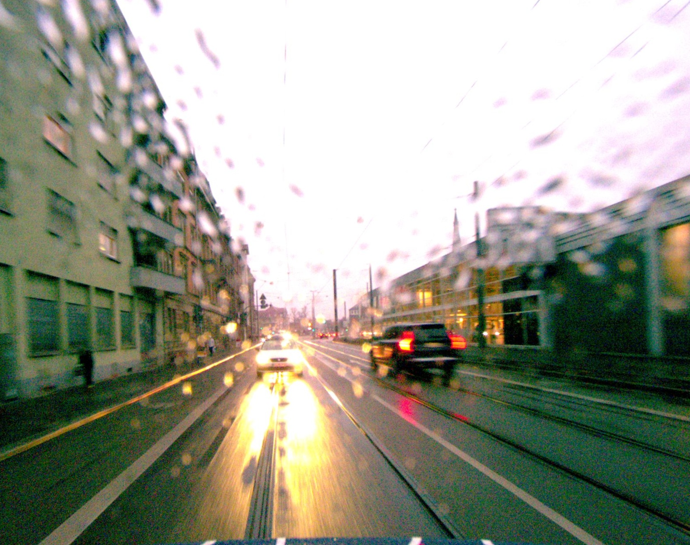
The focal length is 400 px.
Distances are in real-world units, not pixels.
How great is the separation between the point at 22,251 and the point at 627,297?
2059 cm

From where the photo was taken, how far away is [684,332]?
1489 cm

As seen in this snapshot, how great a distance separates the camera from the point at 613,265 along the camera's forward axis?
58.6ft

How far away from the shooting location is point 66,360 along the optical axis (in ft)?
36.7

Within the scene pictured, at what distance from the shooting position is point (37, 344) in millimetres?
10135

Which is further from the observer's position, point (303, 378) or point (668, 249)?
point (668, 249)

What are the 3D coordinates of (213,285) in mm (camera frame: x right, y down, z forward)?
(-13529, 1322, 38784)

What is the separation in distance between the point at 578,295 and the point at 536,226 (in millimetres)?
3557

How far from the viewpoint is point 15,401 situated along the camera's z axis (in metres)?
8.63

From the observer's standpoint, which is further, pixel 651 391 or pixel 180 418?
pixel 651 391

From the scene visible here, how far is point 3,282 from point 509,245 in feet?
63.9

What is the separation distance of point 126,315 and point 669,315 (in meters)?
20.8

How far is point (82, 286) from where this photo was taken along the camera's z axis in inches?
504

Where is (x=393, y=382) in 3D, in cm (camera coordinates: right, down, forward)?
(137, 340, 1227)

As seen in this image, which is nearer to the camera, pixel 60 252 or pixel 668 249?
pixel 60 252

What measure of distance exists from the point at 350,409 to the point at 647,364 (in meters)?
11.4

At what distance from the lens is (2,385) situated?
8.38 metres

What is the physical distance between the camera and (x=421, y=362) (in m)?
10.9

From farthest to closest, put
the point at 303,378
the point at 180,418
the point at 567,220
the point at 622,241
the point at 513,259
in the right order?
the point at 567,220 > the point at 513,259 > the point at 622,241 > the point at 303,378 > the point at 180,418

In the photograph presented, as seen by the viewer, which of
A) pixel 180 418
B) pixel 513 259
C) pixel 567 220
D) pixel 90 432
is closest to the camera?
pixel 90 432

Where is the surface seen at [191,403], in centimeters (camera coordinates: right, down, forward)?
(-406, 338, 956)

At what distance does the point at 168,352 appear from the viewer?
21851 mm

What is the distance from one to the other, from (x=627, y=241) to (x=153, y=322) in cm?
2136
